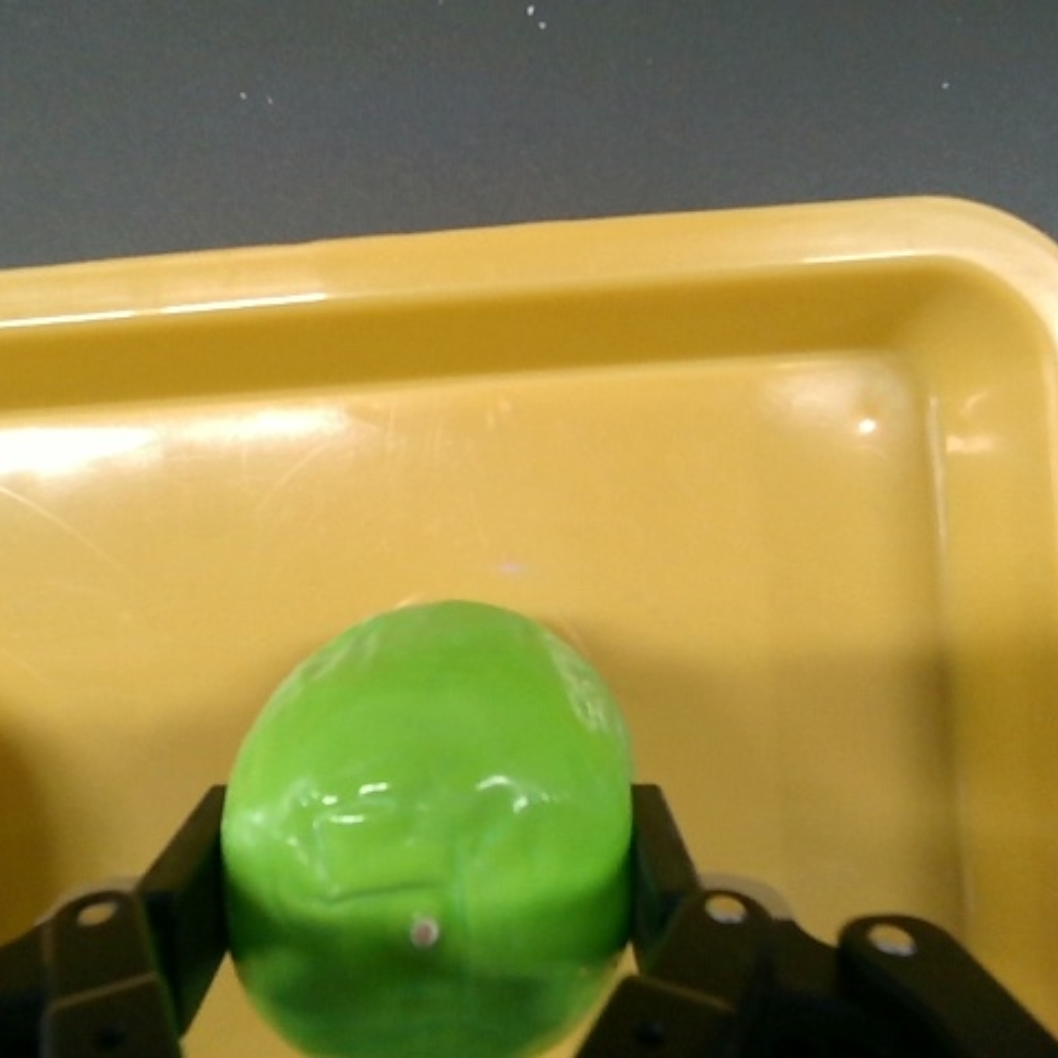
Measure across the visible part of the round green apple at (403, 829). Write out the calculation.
True size ≈ 6.2 cm
Opposite edges: (223, 829), (631, 829)
Apparent size = 631 − 223 = 408 px
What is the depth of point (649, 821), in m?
0.137
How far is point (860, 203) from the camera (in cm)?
16.8
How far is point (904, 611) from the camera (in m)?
0.189
